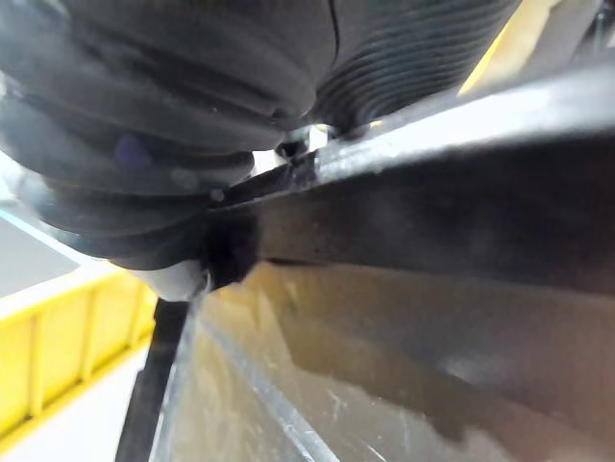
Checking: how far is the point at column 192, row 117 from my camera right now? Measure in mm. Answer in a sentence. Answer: Looking through the camera, the point at column 192, row 117 is about 50 mm away.
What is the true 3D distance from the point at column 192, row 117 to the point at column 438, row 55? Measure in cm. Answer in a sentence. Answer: The distance separating the point at column 192, row 117 and the point at column 438, row 55 is roughly 6 cm.
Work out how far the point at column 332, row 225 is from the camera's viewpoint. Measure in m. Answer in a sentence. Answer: The distance from the camera to the point at column 332, row 225 is 0.07 m.
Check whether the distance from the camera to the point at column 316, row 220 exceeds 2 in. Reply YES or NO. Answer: YES
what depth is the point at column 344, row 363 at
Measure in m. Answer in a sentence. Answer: The point at column 344, row 363 appears at a camera distance of 0.08 m.
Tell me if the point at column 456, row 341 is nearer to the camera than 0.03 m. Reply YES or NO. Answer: NO
